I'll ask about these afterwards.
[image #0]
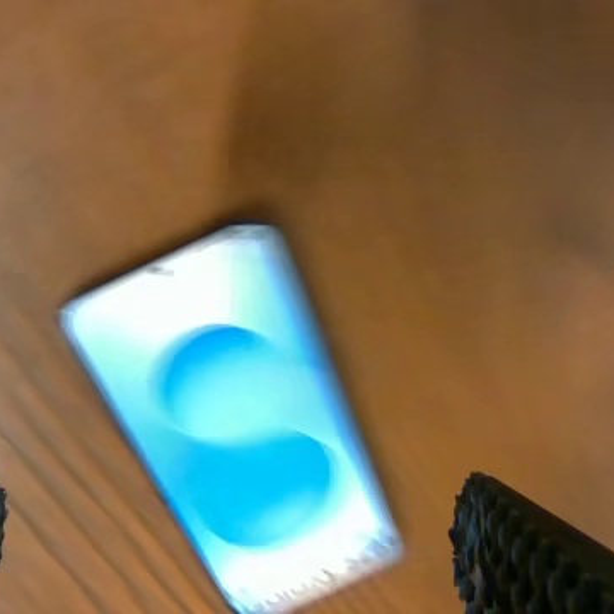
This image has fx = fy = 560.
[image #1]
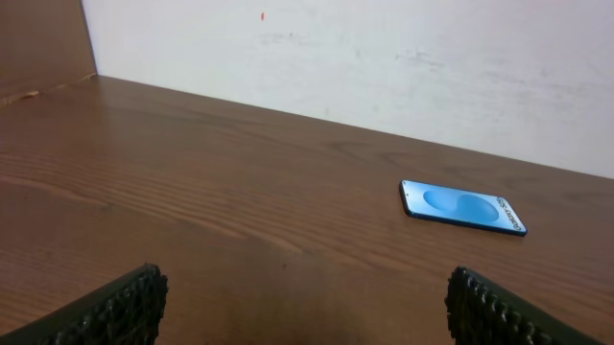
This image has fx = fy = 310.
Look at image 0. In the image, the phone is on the left.
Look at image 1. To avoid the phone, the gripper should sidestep left.
